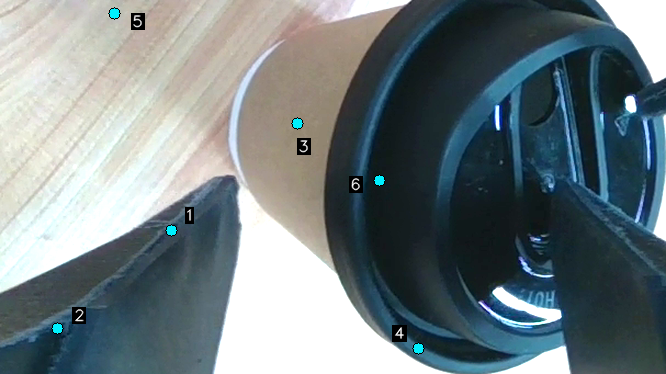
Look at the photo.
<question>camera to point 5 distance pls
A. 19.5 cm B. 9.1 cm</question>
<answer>A</answer>
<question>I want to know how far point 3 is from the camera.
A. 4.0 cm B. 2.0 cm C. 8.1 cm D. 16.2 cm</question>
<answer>D</answer>
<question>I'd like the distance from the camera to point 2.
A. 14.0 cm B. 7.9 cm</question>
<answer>B</answer>
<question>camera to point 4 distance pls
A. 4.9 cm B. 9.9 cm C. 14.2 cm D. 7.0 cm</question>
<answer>C</answer>
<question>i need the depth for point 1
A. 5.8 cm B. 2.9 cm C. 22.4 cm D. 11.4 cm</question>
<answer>D</answer>
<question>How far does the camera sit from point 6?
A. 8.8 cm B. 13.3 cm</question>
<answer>B</answer>
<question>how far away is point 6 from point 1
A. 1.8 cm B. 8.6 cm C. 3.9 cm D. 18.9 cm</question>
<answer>C</answer>
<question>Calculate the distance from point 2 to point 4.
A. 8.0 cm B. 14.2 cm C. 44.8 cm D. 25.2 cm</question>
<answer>A</answer>
